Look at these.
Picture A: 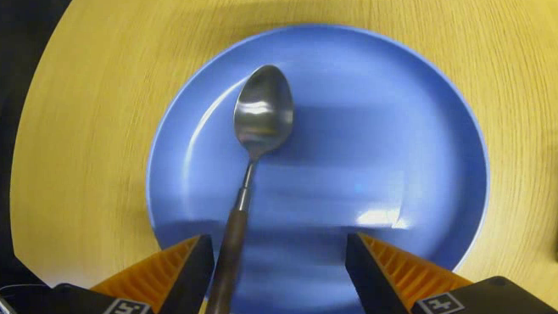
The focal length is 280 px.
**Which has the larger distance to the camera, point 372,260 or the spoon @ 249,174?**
spoon @ 249,174

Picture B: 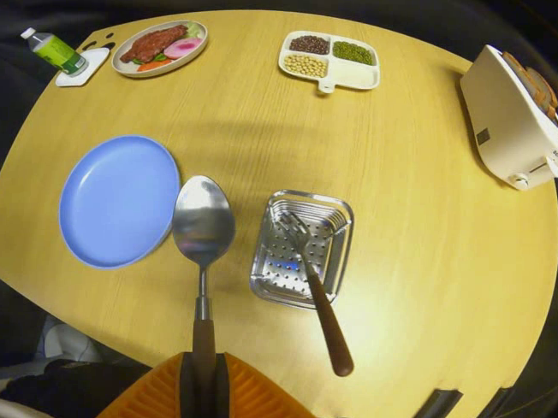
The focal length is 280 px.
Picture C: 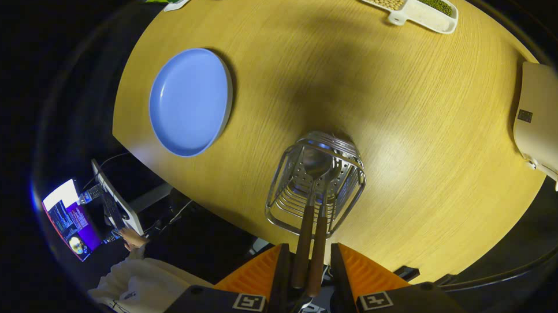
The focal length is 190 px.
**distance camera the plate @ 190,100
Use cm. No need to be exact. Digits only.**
29

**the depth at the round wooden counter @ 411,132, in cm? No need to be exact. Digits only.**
19

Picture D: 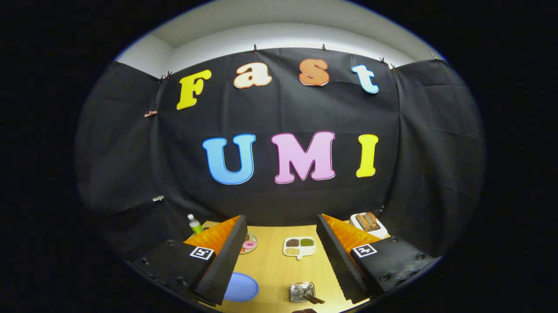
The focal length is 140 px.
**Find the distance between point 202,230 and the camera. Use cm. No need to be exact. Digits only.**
60

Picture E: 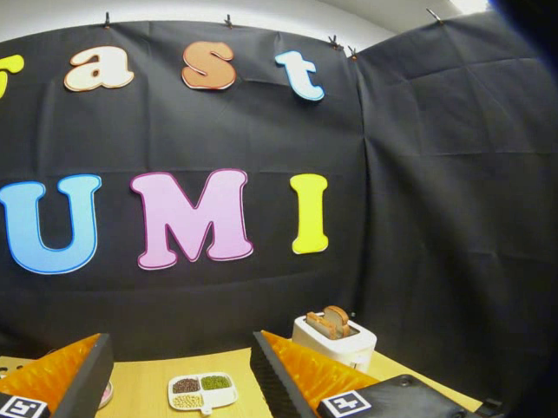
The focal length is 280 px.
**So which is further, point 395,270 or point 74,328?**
point 395,270

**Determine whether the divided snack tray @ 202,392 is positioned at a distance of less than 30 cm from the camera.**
no

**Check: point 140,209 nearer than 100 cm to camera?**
yes

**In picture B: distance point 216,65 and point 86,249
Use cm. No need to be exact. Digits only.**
41

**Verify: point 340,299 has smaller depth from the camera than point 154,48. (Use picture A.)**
yes

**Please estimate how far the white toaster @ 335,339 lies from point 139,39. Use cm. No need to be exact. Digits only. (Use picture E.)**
108

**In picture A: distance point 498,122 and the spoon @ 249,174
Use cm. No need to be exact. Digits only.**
17

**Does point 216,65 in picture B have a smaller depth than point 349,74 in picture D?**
yes

